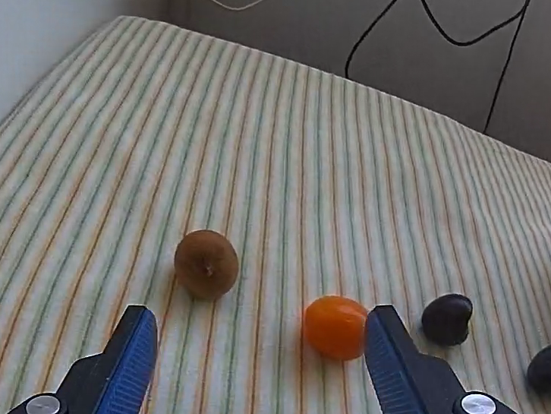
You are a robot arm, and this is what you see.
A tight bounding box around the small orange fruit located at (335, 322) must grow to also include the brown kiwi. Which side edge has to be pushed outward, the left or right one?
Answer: left
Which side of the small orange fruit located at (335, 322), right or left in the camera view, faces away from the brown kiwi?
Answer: right
